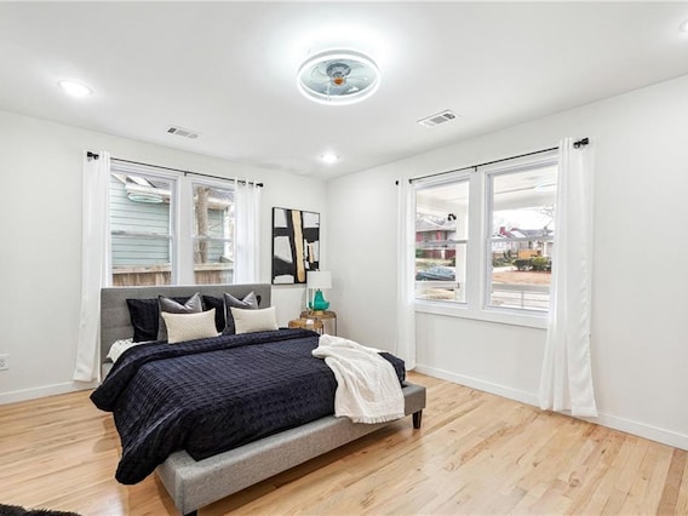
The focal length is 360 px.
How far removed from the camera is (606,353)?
290 centimetres

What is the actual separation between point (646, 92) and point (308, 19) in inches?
102

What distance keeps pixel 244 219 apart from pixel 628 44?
3.91 metres

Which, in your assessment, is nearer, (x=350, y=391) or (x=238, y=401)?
(x=238, y=401)

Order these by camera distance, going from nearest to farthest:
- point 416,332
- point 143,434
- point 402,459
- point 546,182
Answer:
point 143,434 → point 402,459 → point 546,182 → point 416,332

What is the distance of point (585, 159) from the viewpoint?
3.00 m

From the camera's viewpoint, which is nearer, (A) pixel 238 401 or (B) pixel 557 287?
(A) pixel 238 401

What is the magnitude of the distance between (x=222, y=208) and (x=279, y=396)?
10.1 ft

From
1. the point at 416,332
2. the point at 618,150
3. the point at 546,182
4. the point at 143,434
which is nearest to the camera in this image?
the point at 143,434

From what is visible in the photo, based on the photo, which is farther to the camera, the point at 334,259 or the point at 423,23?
the point at 334,259

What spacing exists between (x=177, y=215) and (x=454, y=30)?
342 centimetres

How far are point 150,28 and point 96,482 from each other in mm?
2616

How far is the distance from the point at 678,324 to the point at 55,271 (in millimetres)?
5196

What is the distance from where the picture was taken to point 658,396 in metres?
2.66

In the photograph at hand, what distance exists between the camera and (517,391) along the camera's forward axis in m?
3.41

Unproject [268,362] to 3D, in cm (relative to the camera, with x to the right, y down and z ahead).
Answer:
(-55, 76, 261)

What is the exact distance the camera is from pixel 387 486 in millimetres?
2083

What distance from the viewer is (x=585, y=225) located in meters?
2.98

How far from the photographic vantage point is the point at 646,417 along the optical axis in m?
2.71

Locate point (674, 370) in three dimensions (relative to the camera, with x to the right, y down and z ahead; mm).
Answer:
(2361, 803, 2604)

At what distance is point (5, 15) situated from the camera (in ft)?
6.27

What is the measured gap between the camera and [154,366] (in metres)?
2.52

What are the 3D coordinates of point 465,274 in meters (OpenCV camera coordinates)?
(1.32, 0.18, 3.93)
